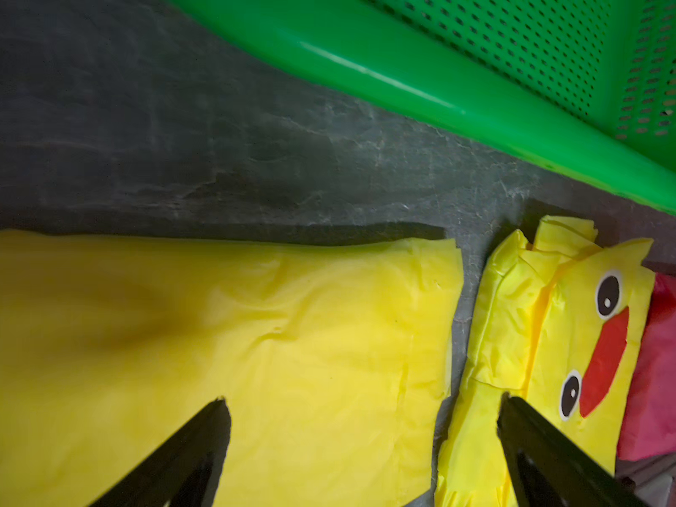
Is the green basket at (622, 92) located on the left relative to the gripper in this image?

No.

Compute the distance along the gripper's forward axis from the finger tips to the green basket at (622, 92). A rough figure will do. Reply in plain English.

The gripper's remaining advance to be level with the green basket at (622, 92) is 21 centimeters.

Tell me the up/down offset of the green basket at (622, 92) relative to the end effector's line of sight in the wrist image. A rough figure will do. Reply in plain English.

In tool coordinates, the vertical delta from the gripper's pointing axis to the green basket at (622, 92) is 9 centimeters up.

